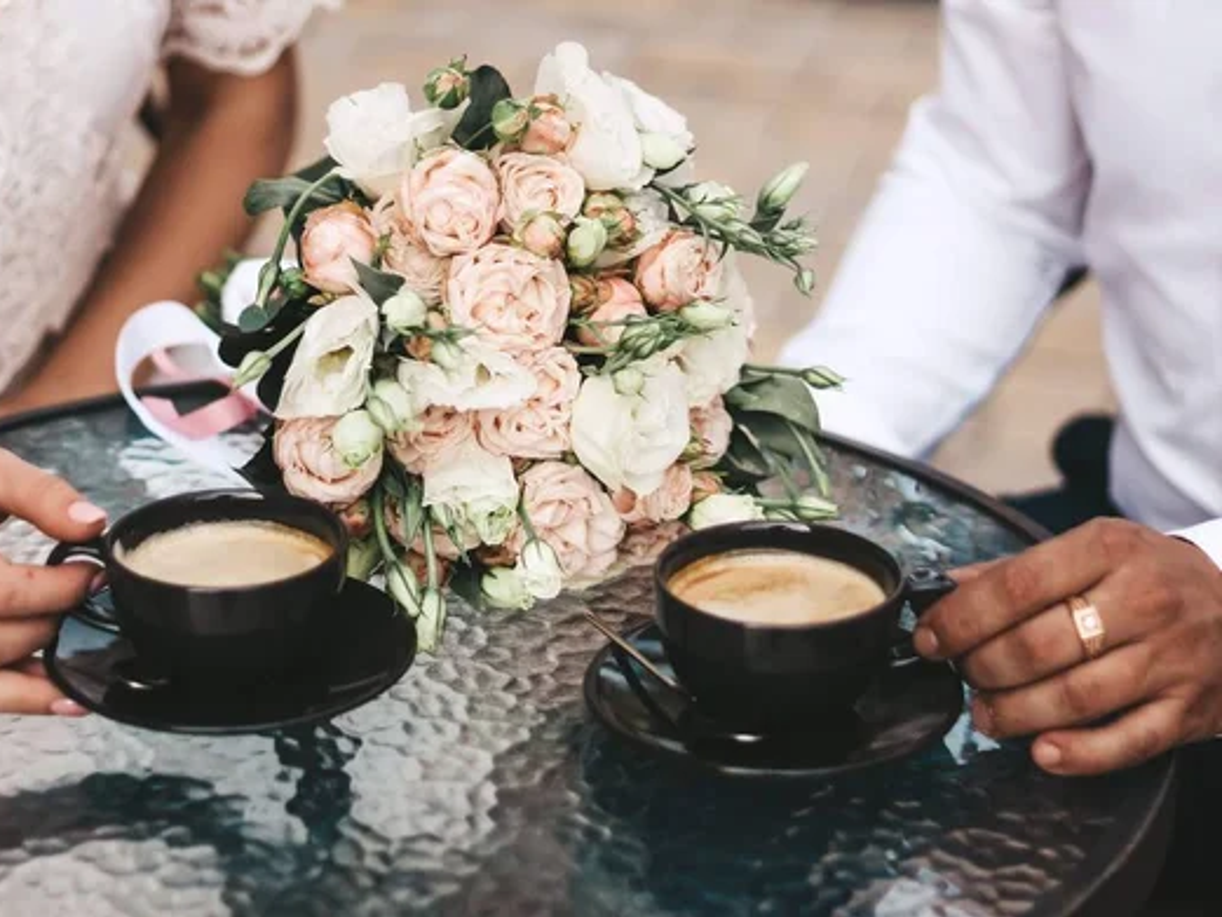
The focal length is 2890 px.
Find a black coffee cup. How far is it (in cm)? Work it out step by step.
Location: (786, 653)
Edges: (667, 650), (953, 587)
Span in pixels = sqrt((953 - 667)^2 + (650 - 587)^2) = 293 px
True span: about 11.9 cm
Depth = focal length * true span / span in pixels = 2890 * 11.9 / 293 = 117.4 cm
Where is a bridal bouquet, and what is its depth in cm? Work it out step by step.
Location: (517, 336)
Edges: (207, 275), (817, 420)
Span in pixels = sqrt((817 - 207)^2 + (420 - 275)^2) = 627 px
True span: about 27.4 cm
Depth = focal length * true span / span in pixels = 2890 * 27.4 / 627 = 126.3 cm
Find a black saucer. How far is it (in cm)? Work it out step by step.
Location: (791, 756)
Edges: (589, 704), (946, 728)
Span in pixels = sqrt((946 - 589)^2 + (728 - 704)^2) = 358 px
True span: about 14.9 cm
Depth = focal length * true span / span in pixels = 2890 * 14.9 / 358 = 120.3 cm
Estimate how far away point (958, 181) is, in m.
1.790
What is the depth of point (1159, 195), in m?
1.646
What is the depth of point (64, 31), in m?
1.792
